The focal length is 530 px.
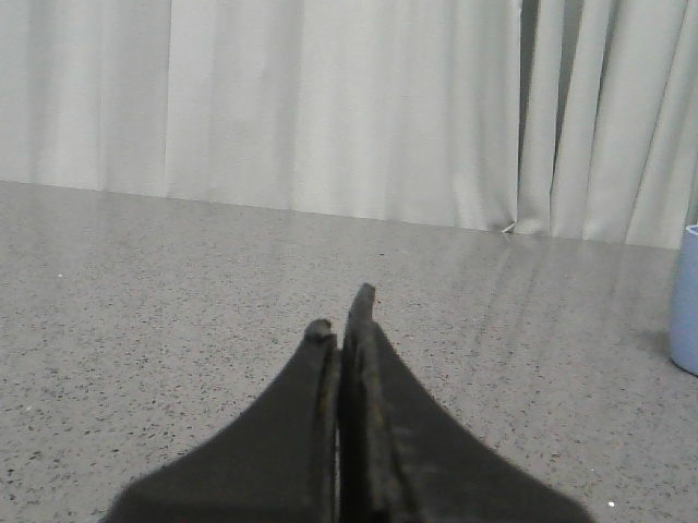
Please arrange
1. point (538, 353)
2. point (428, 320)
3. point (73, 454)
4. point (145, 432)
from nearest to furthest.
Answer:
point (73, 454), point (145, 432), point (538, 353), point (428, 320)

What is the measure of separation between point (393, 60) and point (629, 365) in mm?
498

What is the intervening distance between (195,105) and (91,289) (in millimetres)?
379

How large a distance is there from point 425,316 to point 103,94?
0.554 metres

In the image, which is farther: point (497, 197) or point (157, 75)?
point (497, 197)

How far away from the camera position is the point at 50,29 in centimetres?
70.9

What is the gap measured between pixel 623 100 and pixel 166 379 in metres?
0.730

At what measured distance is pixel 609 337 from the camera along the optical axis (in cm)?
46.1

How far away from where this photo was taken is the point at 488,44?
0.734 m

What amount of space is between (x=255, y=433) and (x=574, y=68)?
2.649 ft

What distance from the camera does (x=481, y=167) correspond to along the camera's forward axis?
2.595 ft

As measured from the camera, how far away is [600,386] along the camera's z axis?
1.228 feet

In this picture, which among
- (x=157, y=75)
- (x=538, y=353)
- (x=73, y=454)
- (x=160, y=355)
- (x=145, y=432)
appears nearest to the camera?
(x=73, y=454)

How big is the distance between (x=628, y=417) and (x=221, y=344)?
0.269m

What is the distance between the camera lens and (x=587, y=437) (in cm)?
31.2

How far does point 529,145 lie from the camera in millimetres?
780

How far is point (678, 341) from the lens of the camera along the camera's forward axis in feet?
1.357

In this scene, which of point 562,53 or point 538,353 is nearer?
point 538,353

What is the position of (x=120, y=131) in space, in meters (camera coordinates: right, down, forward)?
(-0.320, -0.148, 0.751)

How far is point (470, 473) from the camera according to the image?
6.1 cm

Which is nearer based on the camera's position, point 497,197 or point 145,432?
point 145,432

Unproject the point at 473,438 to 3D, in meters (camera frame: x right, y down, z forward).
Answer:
(0.016, 0.026, 0.070)

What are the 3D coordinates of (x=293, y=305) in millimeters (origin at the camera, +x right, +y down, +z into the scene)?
(-47, 58, 452)
